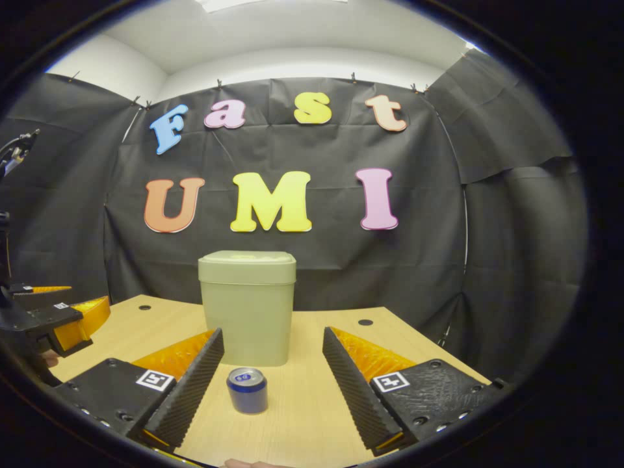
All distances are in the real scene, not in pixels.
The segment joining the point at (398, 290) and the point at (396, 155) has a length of 704 millimeters.
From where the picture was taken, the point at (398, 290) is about 858 millimeters away.
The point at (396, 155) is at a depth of 865 millimeters.
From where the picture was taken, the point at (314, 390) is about 312 millimeters away.
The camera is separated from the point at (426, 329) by 841 millimeters.
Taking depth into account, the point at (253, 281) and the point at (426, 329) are 973 millimeters apart.
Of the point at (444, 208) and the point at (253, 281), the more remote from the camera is the point at (444, 208).
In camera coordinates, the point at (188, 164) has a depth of 836 millimeters.
